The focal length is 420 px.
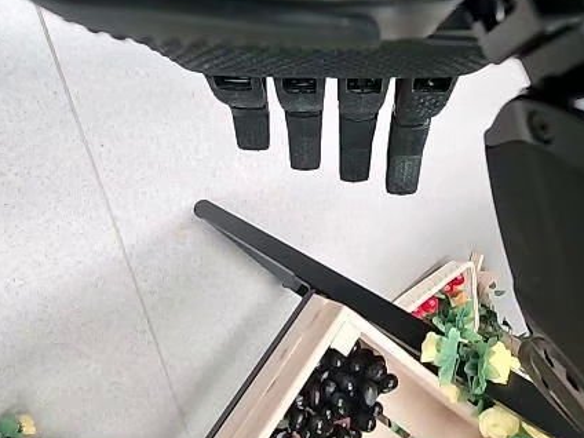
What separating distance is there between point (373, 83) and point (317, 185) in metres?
0.730

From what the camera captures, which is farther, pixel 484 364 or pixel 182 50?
pixel 484 364

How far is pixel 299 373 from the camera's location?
1.153 ft

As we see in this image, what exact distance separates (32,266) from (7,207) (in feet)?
0.277

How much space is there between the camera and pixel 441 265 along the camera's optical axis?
1275mm

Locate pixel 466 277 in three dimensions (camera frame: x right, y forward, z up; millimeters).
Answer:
(533, 1242, -178)

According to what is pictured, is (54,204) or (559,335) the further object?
(54,204)

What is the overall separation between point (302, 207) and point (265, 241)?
0.920 feet

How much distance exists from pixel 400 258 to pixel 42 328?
32.18 inches

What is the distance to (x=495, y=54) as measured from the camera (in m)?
0.063

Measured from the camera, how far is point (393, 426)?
452mm

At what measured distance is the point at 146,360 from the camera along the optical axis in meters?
0.720

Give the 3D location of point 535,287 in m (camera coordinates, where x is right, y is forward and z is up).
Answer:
(0.044, 0.073, -0.012)

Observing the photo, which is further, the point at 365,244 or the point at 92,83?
the point at 365,244

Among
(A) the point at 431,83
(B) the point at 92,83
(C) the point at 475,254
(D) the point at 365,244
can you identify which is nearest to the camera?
(A) the point at 431,83

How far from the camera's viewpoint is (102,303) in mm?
644

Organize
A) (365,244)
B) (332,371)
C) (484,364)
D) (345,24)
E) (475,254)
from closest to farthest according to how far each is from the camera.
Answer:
(345,24)
(484,364)
(332,371)
(365,244)
(475,254)

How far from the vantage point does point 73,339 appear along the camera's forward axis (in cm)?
63.4

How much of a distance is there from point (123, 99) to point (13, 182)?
166 mm

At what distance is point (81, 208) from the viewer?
58.9 centimetres

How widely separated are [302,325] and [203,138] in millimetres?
378

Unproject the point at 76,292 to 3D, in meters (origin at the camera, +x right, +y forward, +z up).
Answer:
(-0.301, 0.618, -0.103)

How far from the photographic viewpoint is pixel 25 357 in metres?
0.600
